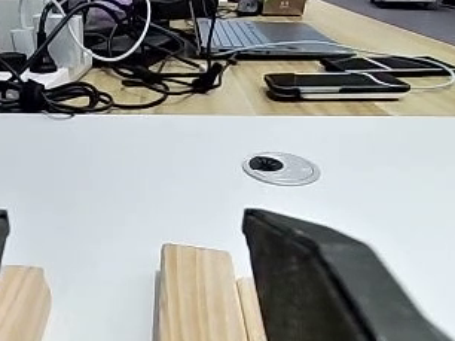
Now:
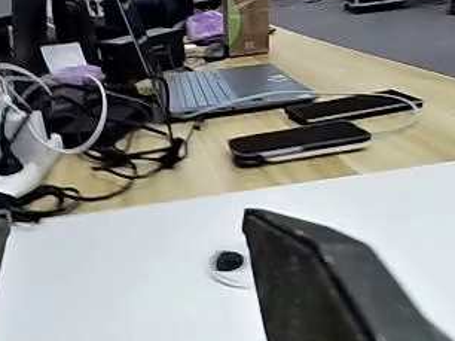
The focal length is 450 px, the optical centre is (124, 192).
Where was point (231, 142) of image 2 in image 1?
[267, 76]
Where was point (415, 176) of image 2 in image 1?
[452, 122]
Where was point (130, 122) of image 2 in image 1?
[163, 50]
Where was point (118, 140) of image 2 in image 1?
[150, 65]
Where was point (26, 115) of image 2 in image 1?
[66, 16]
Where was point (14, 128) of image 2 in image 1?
[54, 26]
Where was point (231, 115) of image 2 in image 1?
[264, 60]
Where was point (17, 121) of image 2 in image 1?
[57, 20]
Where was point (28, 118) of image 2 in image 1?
[70, 19]
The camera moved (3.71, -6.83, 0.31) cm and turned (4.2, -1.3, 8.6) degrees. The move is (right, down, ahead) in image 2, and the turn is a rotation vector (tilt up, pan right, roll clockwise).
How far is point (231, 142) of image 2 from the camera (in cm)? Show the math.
In image 1: (267, 76)
Lens distortion: small
Without the rotation = (267, 76) rotated by (-4.2, 1.3, -8.6) degrees = (259, 89)
Parallax in y = 89 - 142 = -53 px
Pixels from centre = 89 - 192 = -103 px
Depth = (focal length × move down - pixels from centre × move ahead) / parallax = (450 × (-6.83) - (-103) × 0.31) / (-53) = (-3073.5 - (-31.93)) / (-53) = -3041.57 / (-53) = 57.4 cm
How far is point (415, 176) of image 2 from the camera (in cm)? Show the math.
In image 1: (452, 122)
Lens distortion: small
Without the rotation = (452, 122) rotated by (-4.2, 1.3, -8.6) degrees = (452, 105)
Parallax in y = 105 - 176 = -71 px
Pixels from centre = 105 - 192 = -87 px
Depth = (focal length × move down - pixels from centre × move ahead) / parallax = (450 × (-6.83) - (-87) × 0.31) / (-71) = (-3073.5 - (-26.97)) / (-71) = -3046.53 / (-71) = 42.9 cm
